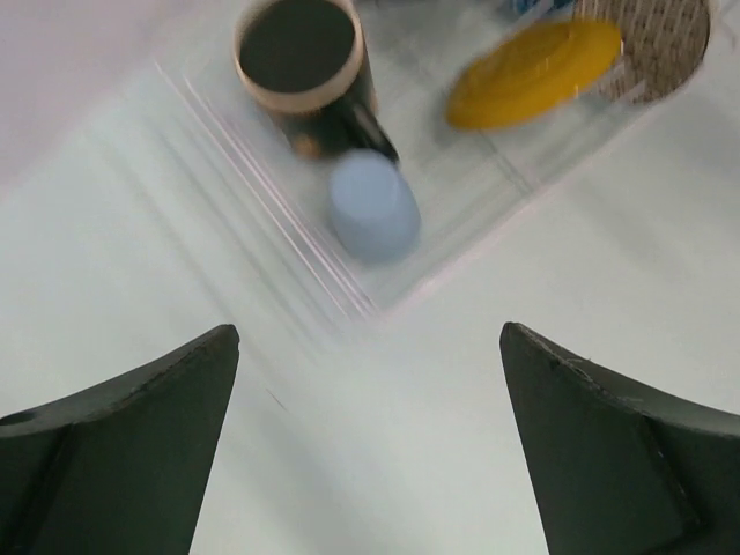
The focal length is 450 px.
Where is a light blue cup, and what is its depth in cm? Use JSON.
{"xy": [374, 211], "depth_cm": 32.7}
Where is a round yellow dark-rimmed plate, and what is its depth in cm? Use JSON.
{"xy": [553, 60], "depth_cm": 34.7}
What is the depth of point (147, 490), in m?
0.09
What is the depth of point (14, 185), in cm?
50.0
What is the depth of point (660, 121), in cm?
43.9
